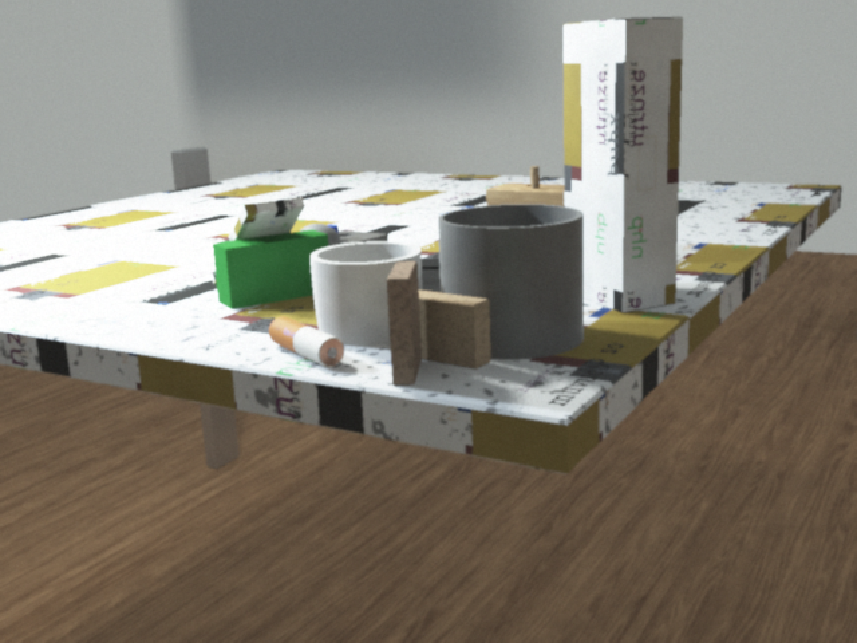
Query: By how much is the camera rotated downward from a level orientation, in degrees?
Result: 16 deg
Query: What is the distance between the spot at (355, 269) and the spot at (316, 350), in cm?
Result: 6.1 centimeters
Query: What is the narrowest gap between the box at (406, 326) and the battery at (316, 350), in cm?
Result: 3.3 centimeters
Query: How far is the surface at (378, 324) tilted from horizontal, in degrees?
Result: 85 deg
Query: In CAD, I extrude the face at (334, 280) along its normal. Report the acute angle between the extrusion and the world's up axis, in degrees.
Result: 89 deg
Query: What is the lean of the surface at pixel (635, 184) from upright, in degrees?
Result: 0 deg
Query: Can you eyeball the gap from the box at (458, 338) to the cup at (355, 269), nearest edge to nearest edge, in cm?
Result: 1.5 centimeters
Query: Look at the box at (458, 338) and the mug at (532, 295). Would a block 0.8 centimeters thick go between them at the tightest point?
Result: nope
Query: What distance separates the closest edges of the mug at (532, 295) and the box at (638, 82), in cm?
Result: 4.8 centimeters
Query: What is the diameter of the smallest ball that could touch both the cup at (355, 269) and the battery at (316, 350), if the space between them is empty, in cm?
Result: 1.4 centimeters
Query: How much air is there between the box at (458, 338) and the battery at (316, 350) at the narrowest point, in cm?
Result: 3.2 centimeters
